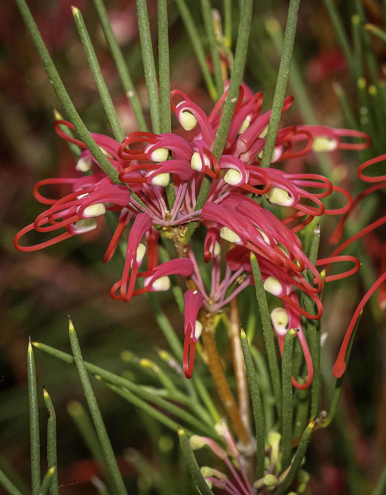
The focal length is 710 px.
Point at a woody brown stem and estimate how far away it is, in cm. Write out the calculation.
Location: (238, 364)
Edges: (231, 300), (249, 434)
Apparent span = √((249 − 231)² + (434 − 300)²) = 135 px
True span ≈ 2.1 cm
Depth = focal length × true span ÷ apparent span = 710 × 2.1 ÷ 135 = 11.0 cm
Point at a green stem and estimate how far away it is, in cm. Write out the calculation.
Location: (267, 332)
Edges: (252, 252), (280, 421)
Apparent span = √((280 − 252)² + (421 − 252)²) = 171 px
True span ≈ 2.1 cm
Depth = focal length × true span ÷ apparent span = 710 × 2.1 ÷ 171 = 8.7 cm
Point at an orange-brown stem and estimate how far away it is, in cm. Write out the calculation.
Location: (222, 379)
Edges: (202, 319), (245, 445)
Apparent span = √((245 − 202)² + (445 − 319)²) = 133 px
True span ≈ 1.9 cm
Depth = focal length × true span ÷ apparent span = 710 × 1.9 ÷ 133 = 10.1 cm
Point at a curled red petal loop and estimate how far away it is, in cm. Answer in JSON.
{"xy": [40, 244], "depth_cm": 9.1}
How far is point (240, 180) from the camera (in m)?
0.08
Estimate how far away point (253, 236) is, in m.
0.09
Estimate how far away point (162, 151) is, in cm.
8.4
